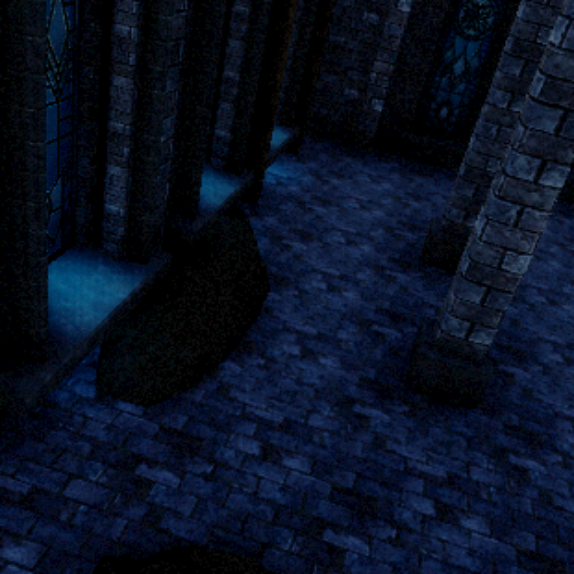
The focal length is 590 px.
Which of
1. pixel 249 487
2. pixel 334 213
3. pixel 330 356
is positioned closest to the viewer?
pixel 249 487

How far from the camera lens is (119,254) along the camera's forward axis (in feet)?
19.0

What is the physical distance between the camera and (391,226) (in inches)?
379

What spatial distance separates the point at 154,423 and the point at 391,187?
25.0 feet

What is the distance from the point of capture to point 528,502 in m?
5.06

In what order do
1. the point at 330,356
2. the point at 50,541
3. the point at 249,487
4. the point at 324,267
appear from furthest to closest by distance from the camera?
the point at 324,267, the point at 330,356, the point at 249,487, the point at 50,541

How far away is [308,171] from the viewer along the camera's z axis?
11109mm

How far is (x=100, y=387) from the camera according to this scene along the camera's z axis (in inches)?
205

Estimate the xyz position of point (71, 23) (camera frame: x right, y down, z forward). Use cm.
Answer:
(-169, -206, 466)

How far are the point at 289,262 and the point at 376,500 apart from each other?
12.5 ft

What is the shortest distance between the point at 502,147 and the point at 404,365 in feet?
11.0

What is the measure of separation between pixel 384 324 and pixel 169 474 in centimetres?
337

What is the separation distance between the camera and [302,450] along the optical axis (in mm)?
5052

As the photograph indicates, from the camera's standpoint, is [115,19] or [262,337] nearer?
[115,19]

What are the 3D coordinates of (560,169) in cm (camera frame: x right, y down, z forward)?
(223, -95, 481)

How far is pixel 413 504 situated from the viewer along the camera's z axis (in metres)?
4.79

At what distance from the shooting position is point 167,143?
605cm

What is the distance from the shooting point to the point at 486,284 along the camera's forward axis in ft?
17.7

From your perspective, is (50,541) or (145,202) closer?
(50,541)

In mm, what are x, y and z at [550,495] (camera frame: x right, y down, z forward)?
(2324, 1839, 5192)

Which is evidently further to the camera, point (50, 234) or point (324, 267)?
point (324, 267)

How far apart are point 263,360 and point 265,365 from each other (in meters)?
0.09

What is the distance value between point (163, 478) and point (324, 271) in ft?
13.2
